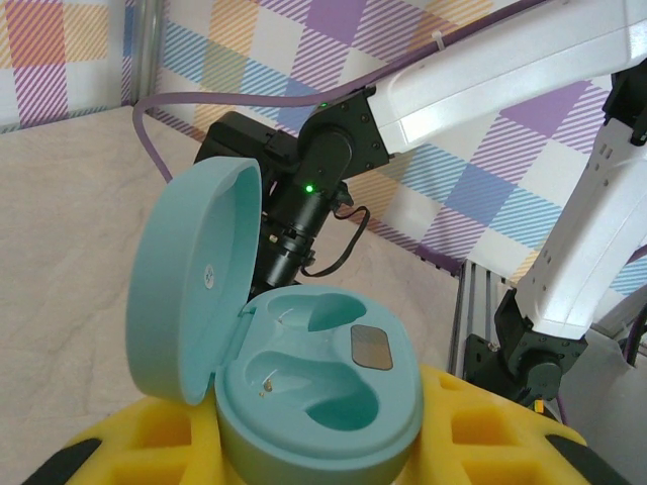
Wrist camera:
Which of these two is further from the camera: the spot at pixel (289, 163), the charging case at (324, 404)?
the spot at pixel (289, 163)
Can you tell how far the lid at (187, 293) is from the camera?
6 centimetres
I wonder if the spot at pixel (451, 186) is further away from the camera than the spot at pixel (221, 180). Yes or no?
yes
Which has the larger distance to the camera, the spot at pixel (597, 54) or the spot at pixel (151, 87)?
the spot at pixel (151, 87)
What distance separates the spot at pixel (304, 220) from the camera?
35 centimetres
Give me the range from the camera to the spot at pixel (440, 205).
72 centimetres
